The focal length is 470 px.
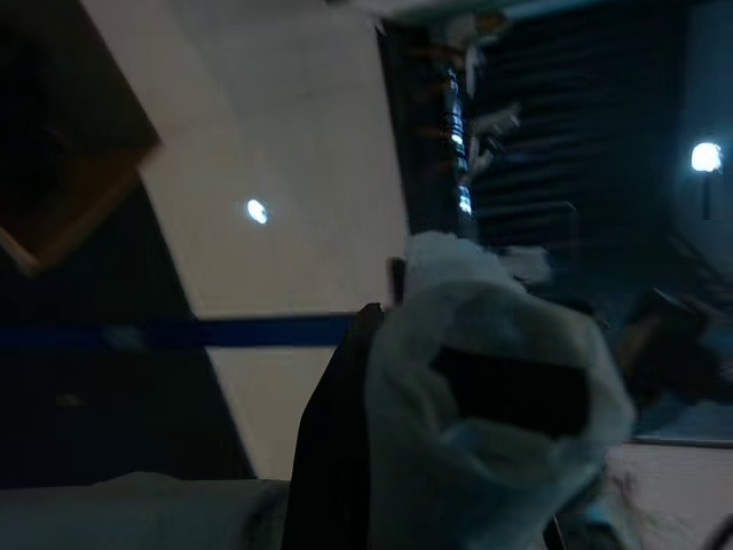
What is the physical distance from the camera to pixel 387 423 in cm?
10.0

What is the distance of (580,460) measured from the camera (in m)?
0.09

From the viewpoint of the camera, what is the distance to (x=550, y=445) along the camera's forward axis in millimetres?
92

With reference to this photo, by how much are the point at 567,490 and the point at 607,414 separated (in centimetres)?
1.7

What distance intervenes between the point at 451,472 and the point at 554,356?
3.2cm

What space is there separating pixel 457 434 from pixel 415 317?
0.089ft

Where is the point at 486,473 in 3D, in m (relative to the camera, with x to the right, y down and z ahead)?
(0.023, 0.039, 0.090)

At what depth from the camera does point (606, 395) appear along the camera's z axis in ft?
0.30

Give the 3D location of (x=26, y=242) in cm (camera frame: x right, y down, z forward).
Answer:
(-33.1, -2.8, 45.1)

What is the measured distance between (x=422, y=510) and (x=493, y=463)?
1.9 centimetres

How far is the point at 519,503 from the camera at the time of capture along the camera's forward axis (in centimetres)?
9.1

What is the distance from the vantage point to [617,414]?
9.1cm

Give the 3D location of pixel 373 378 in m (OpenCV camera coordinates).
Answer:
(0.001, 0.024, 0.105)

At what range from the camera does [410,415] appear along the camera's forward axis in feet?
0.32

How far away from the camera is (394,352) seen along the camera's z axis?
10.5 centimetres

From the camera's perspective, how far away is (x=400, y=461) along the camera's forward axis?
0.322ft
